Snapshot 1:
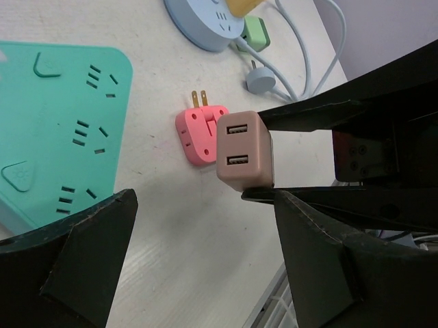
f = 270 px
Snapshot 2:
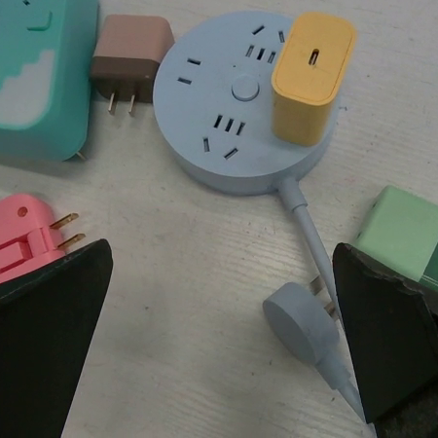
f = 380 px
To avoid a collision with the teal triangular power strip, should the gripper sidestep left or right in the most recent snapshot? right
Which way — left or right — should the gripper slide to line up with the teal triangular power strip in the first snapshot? left
